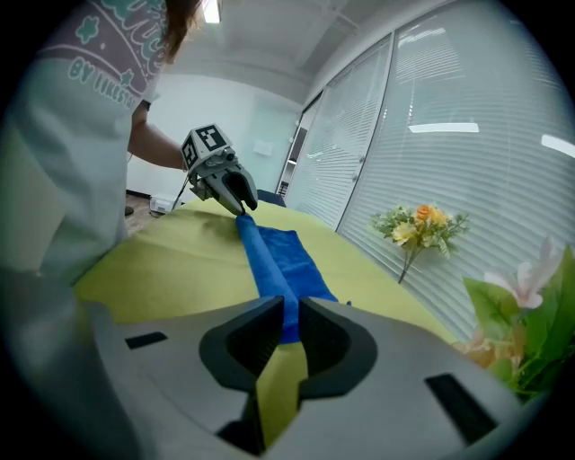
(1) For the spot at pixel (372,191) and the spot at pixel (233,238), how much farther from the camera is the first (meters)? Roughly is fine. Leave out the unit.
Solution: 0.24
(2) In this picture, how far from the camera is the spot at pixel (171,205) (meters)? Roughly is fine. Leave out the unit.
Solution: 1.75
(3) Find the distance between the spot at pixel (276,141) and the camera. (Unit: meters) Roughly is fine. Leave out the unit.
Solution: 2.11
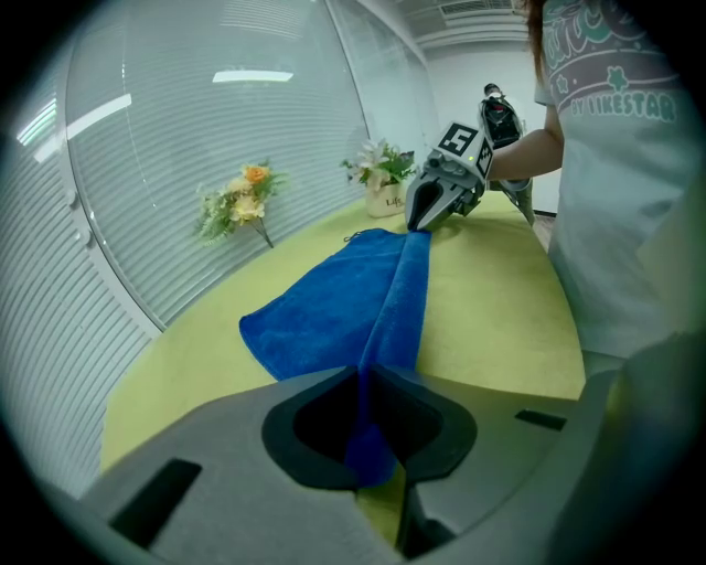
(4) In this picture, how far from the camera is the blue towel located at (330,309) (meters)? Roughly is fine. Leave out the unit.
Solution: 0.18
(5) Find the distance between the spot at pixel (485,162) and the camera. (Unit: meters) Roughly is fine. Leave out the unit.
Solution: 0.19
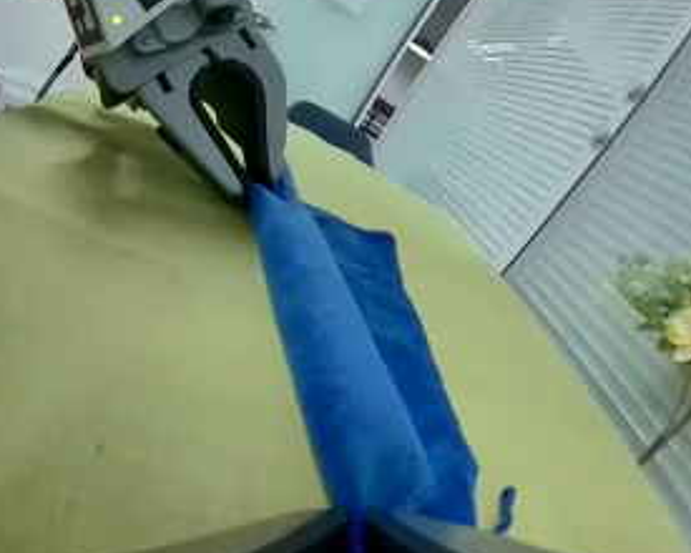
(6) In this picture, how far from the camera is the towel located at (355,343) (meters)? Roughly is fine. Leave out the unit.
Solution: 0.17
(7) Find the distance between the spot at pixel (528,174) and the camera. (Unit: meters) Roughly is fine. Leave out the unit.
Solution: 0.67
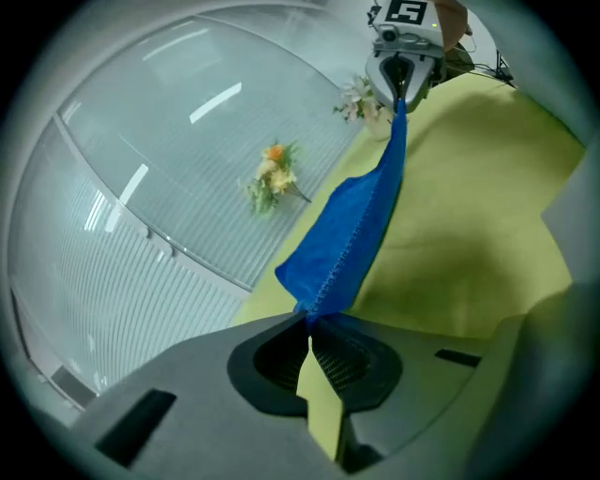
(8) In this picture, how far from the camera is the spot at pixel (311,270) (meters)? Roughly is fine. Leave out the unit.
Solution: 0.24
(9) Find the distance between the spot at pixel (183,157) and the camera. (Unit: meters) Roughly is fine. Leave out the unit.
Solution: 0.33
